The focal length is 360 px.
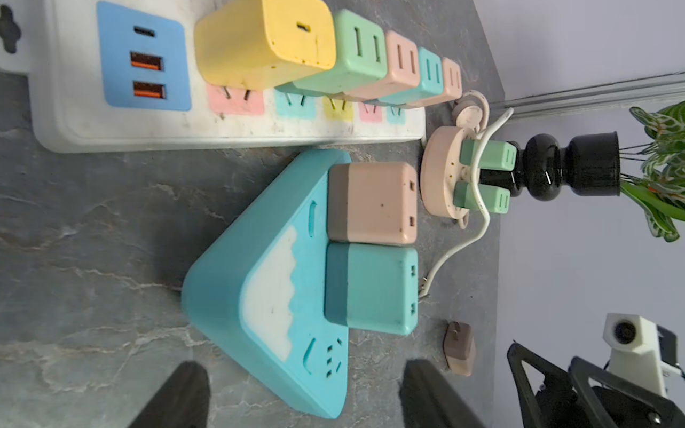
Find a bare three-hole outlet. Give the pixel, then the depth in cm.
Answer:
(328, 356), 20.4 cm

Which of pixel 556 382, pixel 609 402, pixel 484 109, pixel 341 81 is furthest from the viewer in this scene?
pixel 484 109

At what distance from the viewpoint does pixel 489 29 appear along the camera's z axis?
69.6 centimetres

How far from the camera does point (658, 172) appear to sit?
0.514m

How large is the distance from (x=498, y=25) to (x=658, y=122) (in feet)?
1.038

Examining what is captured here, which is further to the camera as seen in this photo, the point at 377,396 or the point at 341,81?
the point at 377,396

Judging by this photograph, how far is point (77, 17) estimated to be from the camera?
100 mm

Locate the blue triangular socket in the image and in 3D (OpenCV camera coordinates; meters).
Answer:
(265, 293), at (-0.032, 0.029, 0.144)

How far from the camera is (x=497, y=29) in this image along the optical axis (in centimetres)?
69.6

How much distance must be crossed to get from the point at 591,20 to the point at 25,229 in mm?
839

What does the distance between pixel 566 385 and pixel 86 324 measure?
38.8cm

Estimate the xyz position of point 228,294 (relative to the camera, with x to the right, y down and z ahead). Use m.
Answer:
(-0.043, 0.027, 0.131)

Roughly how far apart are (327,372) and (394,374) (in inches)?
6.81

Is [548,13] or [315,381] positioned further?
[548,13]

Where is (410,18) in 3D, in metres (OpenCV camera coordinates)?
(0.073, -0.204, 0.392)

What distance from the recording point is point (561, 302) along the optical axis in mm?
744

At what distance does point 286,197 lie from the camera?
0.586ft

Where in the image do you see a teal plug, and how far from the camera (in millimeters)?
(373,290), 191 millimeters

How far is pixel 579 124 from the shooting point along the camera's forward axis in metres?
0.835

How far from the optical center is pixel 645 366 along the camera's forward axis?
0.324 meters

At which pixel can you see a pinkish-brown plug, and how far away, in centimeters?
(373, 204), 19.1 centimeters
